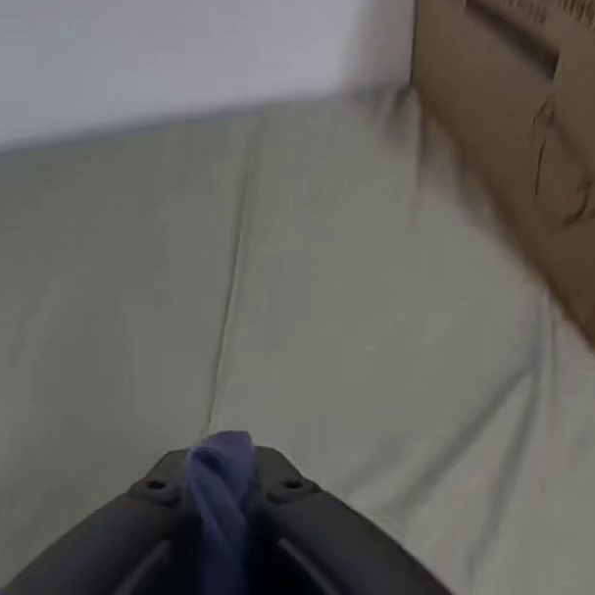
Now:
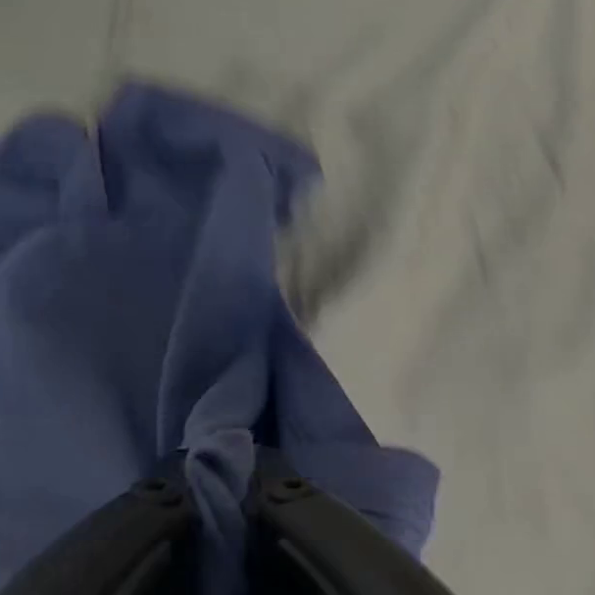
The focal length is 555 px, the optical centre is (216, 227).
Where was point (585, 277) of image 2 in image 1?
out of view
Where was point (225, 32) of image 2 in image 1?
[288, 428]
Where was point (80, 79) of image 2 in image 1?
[181, 432]
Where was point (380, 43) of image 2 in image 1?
[387, 466]
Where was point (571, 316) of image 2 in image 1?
out of view
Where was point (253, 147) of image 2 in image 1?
hidden
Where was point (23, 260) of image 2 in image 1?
hidden
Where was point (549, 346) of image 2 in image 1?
out of view
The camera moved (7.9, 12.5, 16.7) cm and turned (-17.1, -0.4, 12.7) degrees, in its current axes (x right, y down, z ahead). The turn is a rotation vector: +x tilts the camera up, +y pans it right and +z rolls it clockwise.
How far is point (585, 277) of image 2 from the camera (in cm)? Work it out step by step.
In image 1: out of view, so can't triangulate
Depth: about 18.5 cm
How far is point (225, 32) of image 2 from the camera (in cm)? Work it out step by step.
In image 1: (288, 428)
Lens distortion: too large to triangulate
Depth: about 30.5 cm
